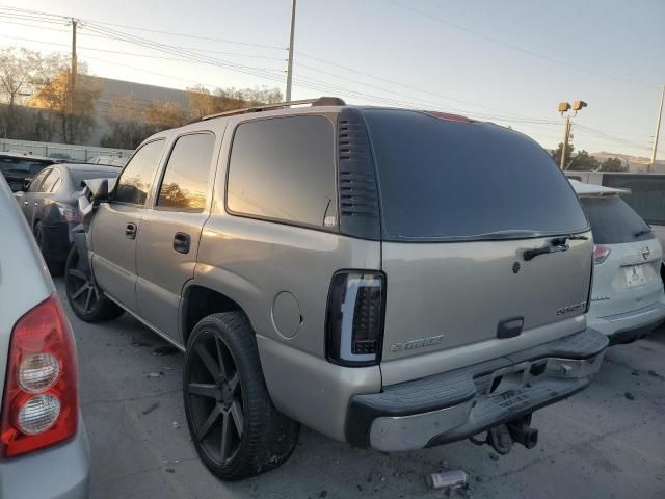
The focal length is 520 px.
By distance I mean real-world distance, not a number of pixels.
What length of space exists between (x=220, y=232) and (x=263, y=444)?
3.65ft

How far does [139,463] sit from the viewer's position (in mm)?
2848

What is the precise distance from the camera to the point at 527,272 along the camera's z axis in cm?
257

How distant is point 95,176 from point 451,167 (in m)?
6.25

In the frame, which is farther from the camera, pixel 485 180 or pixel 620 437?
pixel 620 437

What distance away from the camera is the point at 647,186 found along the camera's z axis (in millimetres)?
6516

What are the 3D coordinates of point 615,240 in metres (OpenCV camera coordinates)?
(2.42, -0.08, 4.41)

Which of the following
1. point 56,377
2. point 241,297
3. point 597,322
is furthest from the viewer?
point 597,322

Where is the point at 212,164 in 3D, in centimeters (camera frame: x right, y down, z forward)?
(-73, -51, 312)

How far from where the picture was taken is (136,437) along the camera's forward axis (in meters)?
3.11

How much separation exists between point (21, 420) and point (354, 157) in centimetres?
150

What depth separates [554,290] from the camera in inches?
109

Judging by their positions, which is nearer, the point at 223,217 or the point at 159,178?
the point at 223,217

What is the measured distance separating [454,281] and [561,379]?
3.53 feet

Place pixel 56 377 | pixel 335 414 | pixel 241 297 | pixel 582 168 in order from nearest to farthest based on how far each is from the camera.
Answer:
pixel 56 377
pixel 335 414
pixel 241 297
pixel 582 168

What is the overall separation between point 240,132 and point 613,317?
3.40m

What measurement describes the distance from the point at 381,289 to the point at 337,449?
1.53 m

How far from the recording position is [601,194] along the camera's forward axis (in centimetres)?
464

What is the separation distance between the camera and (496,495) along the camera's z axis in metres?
2.78

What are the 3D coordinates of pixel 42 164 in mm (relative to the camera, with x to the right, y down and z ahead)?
(-5791, -1688, 10273)

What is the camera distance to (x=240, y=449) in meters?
2.55

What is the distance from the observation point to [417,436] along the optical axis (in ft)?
6.77
